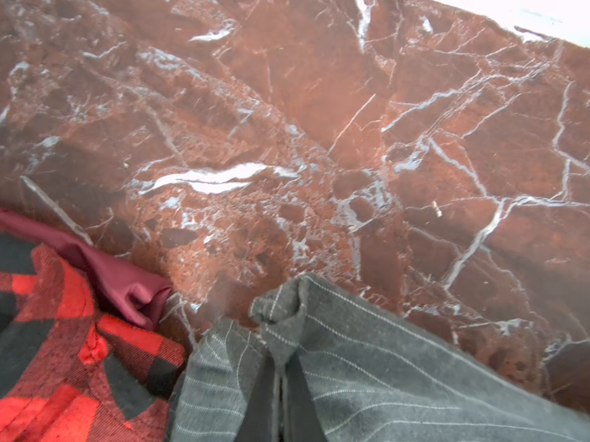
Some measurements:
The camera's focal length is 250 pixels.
* **less depth (the spot at pixel (38, 424) vs the spot at pixel (489, 344)):** The spot at pixel (38, 424)
* **measured depth of the spot at pixel (451, 328):** 19.5 centimeters
* **the spot at pixel (242, 321) ↔ the spot at pixel (242, 49) distance:** 20.1 centimeters
* **the spot at pixel (451, 328) → the spot at pixel (425, 143) length:** 13.5 centimeters
